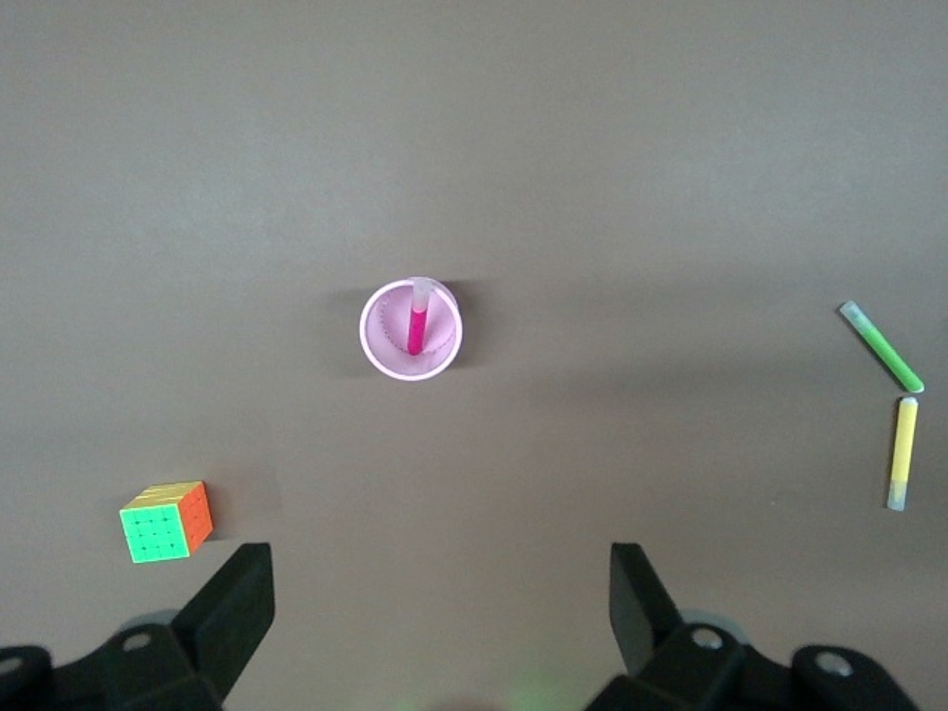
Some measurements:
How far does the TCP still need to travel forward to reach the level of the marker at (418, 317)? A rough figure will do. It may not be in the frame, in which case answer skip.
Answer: 38 cm along the approach axis.
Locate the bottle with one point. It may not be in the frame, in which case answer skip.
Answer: skip
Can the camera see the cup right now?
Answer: Yes.
